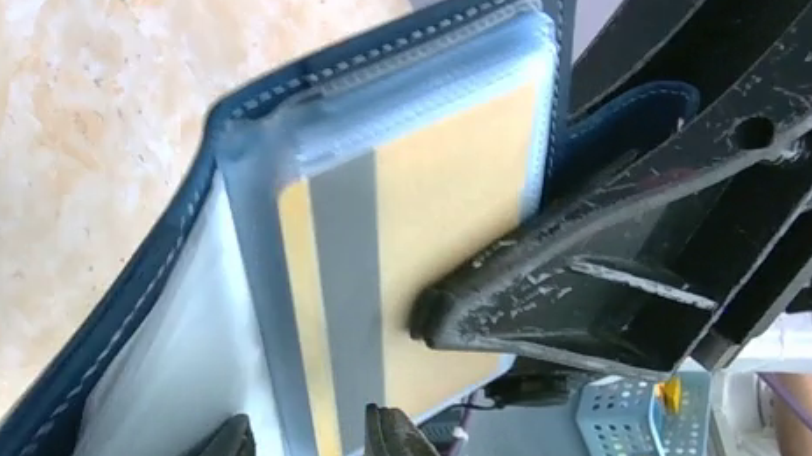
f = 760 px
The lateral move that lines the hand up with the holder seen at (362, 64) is 0.3 inches right.
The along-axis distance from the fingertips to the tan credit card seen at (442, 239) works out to 1.1 inches.
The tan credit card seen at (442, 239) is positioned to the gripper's right.
